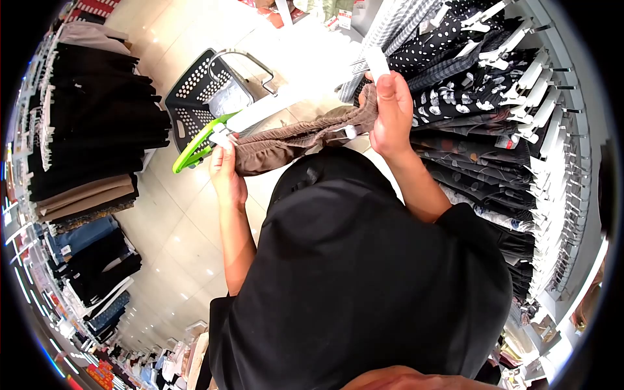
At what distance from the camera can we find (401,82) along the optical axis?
8.50 inches

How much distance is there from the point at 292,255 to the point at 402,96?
255mm

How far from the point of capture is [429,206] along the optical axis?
11.74 inches

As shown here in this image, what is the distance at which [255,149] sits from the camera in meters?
0.343

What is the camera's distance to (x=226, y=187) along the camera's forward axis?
0.331m

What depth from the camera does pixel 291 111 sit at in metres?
1.245

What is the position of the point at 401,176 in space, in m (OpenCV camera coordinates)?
(0.150, -0.023, 0.304)

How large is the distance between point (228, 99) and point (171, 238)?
4.560 ft

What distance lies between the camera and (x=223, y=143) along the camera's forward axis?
0.319 metres

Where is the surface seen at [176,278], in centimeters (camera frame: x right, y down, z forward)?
(-147.7, 97.4, 170.3)

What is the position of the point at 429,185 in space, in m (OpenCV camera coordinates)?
(0.200, -0.009, 0.291)

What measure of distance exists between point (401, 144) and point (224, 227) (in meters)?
0.337

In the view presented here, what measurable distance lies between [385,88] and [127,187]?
1562 mm

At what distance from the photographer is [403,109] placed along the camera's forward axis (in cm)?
22.6

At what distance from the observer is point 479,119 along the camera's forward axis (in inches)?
10.26

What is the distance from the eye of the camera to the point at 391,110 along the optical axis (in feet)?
0.733

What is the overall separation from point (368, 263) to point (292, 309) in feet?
0.303

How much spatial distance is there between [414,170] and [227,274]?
1.341 ft
